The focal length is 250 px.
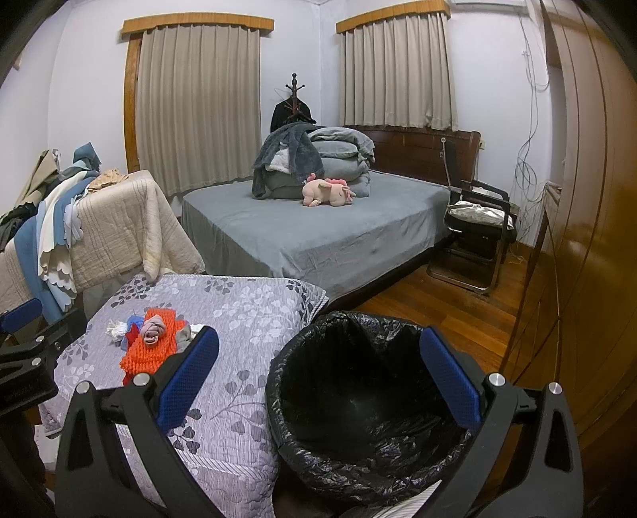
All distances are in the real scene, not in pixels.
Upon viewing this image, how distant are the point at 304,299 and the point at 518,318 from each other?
1.32m

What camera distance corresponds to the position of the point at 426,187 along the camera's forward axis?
1882mm

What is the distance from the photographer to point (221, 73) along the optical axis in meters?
1.97

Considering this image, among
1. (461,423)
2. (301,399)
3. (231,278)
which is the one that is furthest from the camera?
(231,278)

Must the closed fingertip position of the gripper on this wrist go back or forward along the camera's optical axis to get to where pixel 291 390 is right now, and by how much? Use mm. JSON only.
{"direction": "forward", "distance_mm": 209}

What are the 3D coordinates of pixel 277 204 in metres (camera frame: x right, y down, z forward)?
(-0.264, -0.360, 1.499)

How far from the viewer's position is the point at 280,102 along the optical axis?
2596mm

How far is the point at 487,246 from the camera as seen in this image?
1.68m

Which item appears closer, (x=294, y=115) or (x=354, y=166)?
(x=354, y=166)

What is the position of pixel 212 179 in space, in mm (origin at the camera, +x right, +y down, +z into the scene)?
(-1211, -933, 2475)

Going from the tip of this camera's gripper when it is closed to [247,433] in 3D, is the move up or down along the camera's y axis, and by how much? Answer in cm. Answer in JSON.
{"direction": "down", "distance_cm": 20.8}

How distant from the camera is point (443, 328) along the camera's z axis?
111.7 centimetres

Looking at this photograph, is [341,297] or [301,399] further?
[341,297]

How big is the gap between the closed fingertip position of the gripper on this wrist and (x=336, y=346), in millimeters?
340

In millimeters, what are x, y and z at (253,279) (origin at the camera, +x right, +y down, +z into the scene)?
(-175, 47, 633)

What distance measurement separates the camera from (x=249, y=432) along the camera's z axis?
0.28 m

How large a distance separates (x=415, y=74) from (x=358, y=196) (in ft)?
5.43

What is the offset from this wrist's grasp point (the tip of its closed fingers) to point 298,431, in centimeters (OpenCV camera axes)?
(-3.0, 19.3, 14.2)

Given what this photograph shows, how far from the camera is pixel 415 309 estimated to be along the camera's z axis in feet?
4.14

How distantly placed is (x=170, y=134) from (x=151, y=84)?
63.7cm

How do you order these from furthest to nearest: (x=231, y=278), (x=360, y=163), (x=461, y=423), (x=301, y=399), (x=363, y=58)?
(x=363, y=58)
(x=360, y=163)
(x=231, y=278)
(x=301, y=399)
(x=461, y=423)

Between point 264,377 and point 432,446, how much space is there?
32.7 cm

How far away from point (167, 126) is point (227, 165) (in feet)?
2.88

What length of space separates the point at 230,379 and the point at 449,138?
8.141 ft

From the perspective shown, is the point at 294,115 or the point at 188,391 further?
the point at 294,115

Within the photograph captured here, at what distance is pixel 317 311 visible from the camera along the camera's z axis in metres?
0.65

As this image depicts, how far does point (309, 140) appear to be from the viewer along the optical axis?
1498 mm
